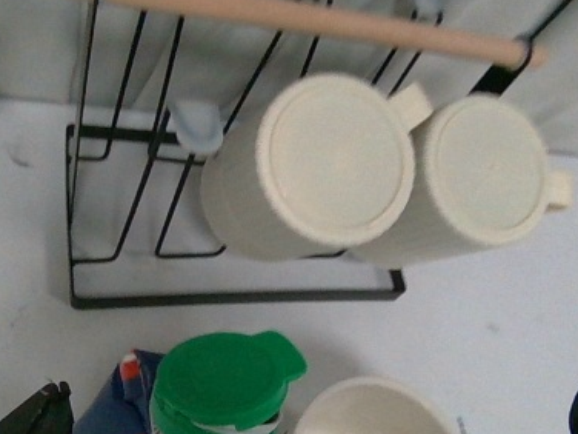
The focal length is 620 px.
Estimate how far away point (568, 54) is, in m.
0.417
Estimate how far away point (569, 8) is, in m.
0.382
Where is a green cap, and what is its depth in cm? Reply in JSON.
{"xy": [220, 388], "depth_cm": 13.9}
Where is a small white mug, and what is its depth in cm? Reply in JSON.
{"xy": [484, 190], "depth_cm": 28.5}
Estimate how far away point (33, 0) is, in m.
0.321
